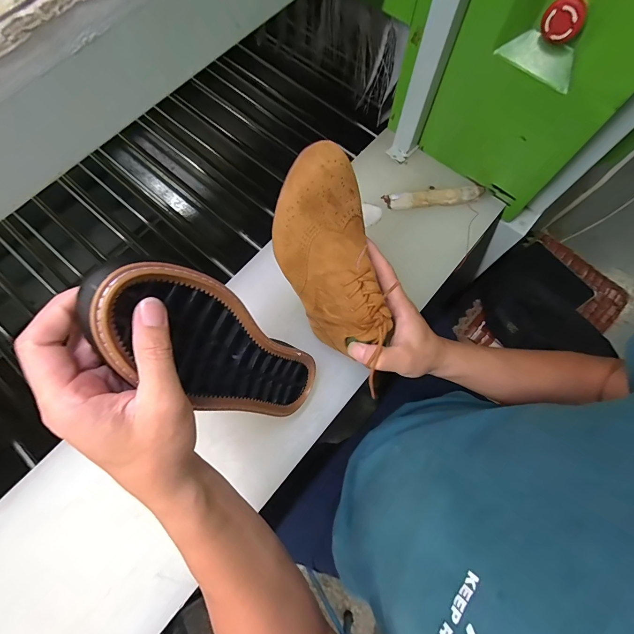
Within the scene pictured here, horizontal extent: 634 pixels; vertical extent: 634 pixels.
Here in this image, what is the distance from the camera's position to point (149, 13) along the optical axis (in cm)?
23.6

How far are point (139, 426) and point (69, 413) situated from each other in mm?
38

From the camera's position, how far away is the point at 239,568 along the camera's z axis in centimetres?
26.2

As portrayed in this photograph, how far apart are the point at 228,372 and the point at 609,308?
0.81 m

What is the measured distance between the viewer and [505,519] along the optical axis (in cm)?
24.3

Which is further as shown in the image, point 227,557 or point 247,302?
point 247,302

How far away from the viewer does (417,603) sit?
10.40 inches

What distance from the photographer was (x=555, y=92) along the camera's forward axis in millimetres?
377

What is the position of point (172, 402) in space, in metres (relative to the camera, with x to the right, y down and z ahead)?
(-0.094, 0.056, 0.217)

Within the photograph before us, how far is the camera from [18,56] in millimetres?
194

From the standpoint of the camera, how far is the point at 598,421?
259mm

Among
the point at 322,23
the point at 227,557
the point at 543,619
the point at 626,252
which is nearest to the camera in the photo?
the point at 543,619

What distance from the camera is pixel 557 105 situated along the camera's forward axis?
1.279 ft

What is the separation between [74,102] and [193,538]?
18.52 inches

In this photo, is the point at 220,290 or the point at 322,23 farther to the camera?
the point at 322,23

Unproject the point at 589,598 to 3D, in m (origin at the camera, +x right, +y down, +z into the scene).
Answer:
(0.145, 0.150, 0.178)

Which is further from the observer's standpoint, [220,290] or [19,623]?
[19,623]

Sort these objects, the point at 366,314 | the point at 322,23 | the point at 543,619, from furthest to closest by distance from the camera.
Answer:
1. the point at 322,23
2. the point at 366,314
3. the point at 543,619

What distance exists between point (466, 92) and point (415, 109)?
0.08m

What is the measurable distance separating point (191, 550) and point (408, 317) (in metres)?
0.28

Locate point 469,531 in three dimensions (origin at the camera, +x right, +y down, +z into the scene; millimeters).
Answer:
(118, 166, 258)

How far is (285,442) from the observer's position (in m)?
0.43
